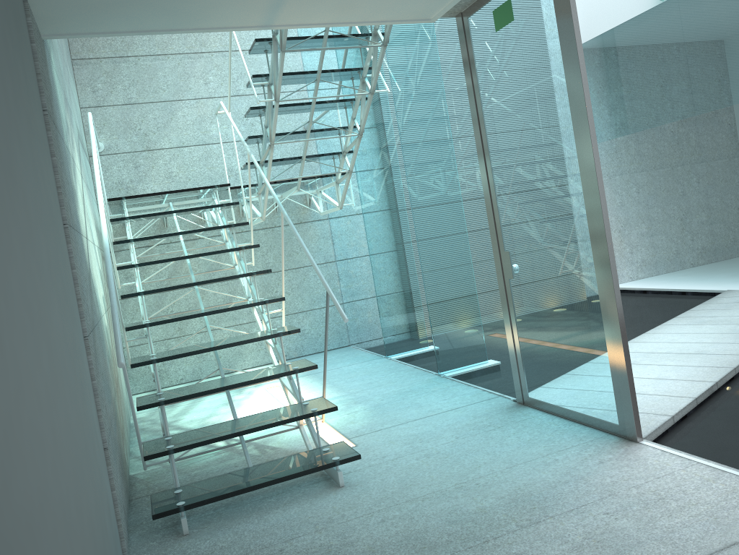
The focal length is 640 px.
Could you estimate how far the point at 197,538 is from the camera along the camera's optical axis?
93.2 inches

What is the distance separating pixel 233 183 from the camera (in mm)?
5700

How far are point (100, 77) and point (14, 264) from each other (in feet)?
15.5

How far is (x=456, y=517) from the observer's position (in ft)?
7.19

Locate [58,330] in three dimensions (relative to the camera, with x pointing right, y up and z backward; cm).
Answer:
(-79, -19, -163)

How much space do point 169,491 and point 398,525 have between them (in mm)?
987

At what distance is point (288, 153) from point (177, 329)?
6.07 ft

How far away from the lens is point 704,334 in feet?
13.7

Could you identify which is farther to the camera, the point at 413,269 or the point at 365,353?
the point at 365,353

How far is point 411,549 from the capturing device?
2018 mm

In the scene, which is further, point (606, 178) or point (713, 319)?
point (606, 178)

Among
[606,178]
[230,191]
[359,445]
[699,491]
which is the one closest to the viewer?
[699,491]

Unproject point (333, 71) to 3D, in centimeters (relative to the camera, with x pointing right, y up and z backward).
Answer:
(-23, 119, -415)

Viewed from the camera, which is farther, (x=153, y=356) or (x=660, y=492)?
(x=153, y=356)

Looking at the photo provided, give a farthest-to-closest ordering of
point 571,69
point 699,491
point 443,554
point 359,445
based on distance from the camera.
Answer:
1. point 359,445
2. point 571,69
3. point 699,491
4. point 443,554

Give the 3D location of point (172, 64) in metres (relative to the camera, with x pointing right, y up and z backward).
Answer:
(-1.71, 1.65, -5.55)

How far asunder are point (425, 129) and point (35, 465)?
316cm

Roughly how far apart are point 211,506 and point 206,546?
38 cm

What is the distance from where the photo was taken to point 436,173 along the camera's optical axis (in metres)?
3.82

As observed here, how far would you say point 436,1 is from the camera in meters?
2.93

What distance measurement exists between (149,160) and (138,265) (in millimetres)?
2040

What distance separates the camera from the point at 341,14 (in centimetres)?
289

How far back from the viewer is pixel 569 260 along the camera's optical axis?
280 centimetres
